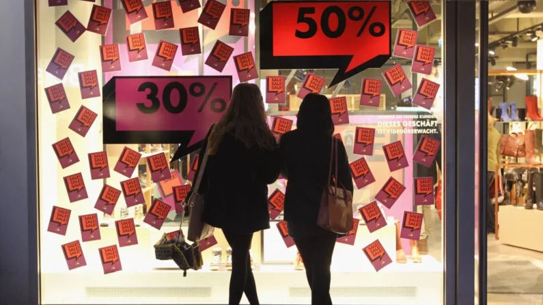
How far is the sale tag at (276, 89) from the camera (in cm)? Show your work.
Opposite edges: (275, 75), (275, 103)
Real span: about 21.0 cm
Span in pixels = 103 - 75 = 28 px
Focal length: about 540 px
Distance from the camera = focal length * real span / span in pixels = 540 * 21.0 / 28 = 405.0 cm
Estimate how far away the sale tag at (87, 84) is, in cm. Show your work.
Opposite edges: (86, 70), (91, 97)
Real span: about 20.5 cm
Span in pixels = sqrt((91 - 86)^2 + (97 - 70)^2) = 27 px
Distance from the camera = focal length * real span / span in pixels = 540 * 20.5 / 27 = 410.0 cm
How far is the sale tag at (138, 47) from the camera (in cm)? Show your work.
Opposite edges: (134, 33), (138, 60)
Real span: about 20.5 cm
Span in pixels = sqrt((138 - 134)^2 + (60 - 33)^2) = 27 px
Distance from the camera = focal length * real span / span in pixels = 540 * 20.5 / 27 = 410.0 cm
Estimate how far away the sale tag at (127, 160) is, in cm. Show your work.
Opposite edges: (133, 149), (121, 174)
Real span: about 20.6 cm
Span in pixels = sqrt((133 - 121)^2 + (174 - 149)^2) = 28 px
Distance from the camera = focal length * real span / span in pixels = 540 * 20.6 / 28 = 397.3 cm
